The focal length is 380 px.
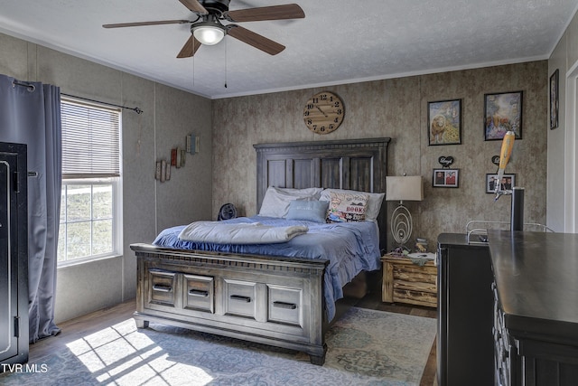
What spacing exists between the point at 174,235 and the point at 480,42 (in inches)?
128

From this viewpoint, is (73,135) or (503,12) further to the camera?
(73,135)

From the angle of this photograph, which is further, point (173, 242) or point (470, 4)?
point (173, 242)

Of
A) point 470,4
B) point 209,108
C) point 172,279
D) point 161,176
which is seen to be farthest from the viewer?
point 209,108

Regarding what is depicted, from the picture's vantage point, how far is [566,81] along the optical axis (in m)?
3.09

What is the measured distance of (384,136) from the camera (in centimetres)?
461

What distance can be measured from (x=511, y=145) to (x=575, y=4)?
1.82m

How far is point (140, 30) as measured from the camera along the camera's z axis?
3170mm

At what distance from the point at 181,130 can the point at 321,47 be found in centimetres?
230

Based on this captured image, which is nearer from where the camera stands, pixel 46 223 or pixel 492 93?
pixel 46 223

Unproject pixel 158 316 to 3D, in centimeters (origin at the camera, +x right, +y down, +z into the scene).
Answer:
(-112, 106, 327)

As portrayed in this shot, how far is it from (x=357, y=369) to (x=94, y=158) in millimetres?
3164

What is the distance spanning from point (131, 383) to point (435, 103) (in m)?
3.99

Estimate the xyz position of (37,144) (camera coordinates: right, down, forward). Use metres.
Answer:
(-2.11, -0.41, 3.21)

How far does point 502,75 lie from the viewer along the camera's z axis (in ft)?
13.4

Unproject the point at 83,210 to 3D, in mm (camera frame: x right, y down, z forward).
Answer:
(-2077, 173, 3854)

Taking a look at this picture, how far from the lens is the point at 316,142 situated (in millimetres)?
4895

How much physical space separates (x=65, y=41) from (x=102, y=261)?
2.13m

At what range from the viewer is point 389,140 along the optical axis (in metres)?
4.53

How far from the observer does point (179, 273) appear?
3191 mm

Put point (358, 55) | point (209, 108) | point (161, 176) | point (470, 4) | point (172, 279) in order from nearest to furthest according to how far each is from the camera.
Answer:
1. point (470, 4)
2. point (172, 279)
3. point (358, 55)
4. point (161, 176)
5. point (209, 108)

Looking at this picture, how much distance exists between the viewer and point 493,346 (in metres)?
1.83

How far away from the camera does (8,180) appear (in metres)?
2.64
